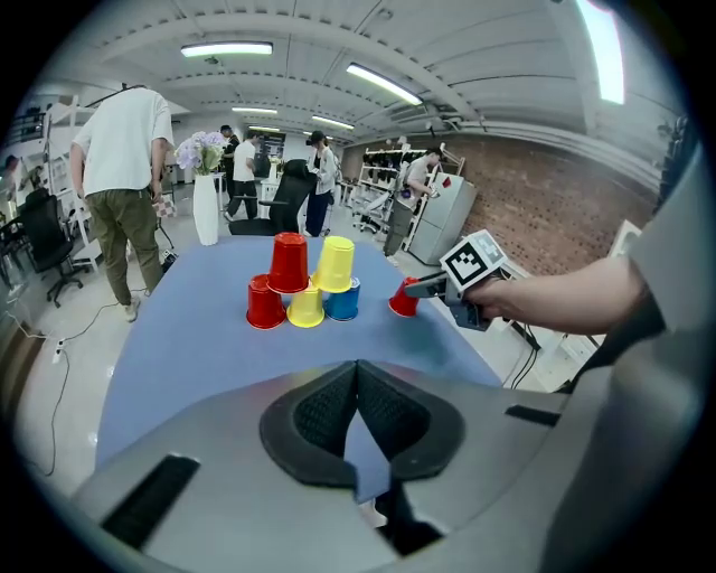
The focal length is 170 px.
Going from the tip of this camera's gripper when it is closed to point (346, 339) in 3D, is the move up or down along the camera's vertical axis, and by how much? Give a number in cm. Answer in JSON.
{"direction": "down", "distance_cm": 5.7}

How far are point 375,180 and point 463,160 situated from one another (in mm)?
2171

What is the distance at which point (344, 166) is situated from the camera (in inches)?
228.34

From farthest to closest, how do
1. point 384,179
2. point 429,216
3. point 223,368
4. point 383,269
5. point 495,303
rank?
point 384,179 → point 429,216 → point 383,269 → point 495,303 → point 223,368

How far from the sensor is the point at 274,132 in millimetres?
4423

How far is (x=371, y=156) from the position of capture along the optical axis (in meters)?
3.954

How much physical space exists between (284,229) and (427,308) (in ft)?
4.601

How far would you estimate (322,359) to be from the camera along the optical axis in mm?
255

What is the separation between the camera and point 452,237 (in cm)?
262.6

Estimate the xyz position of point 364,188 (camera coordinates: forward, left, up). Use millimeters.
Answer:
(4419, -263, 2590)

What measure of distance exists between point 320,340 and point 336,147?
23.549 ft

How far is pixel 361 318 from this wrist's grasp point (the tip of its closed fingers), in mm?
248

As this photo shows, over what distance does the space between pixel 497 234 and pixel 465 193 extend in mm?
798

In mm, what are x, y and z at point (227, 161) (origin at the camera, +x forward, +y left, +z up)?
(2430, 2505, 2337)

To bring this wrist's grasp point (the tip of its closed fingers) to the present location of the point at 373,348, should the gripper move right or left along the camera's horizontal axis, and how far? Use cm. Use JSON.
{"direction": "right", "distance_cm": 2.6}

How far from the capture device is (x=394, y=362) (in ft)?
0.921

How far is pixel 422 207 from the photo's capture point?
270.0 cm

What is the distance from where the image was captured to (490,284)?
0.229m

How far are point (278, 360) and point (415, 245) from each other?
3.066m

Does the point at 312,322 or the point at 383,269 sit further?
the point at 383,269

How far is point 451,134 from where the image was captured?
2.438 m

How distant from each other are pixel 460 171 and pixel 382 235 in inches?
76.12

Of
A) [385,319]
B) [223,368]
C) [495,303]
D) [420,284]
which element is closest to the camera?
[223,368]

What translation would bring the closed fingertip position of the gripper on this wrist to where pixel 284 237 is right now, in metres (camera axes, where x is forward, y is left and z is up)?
(0.122, 0.110, 0.115)

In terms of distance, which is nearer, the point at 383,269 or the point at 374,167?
the point at 383,269

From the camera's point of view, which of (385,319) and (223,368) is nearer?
(223,368)

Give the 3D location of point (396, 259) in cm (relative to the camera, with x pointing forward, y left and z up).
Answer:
(271.4, -68.7, 34.7)
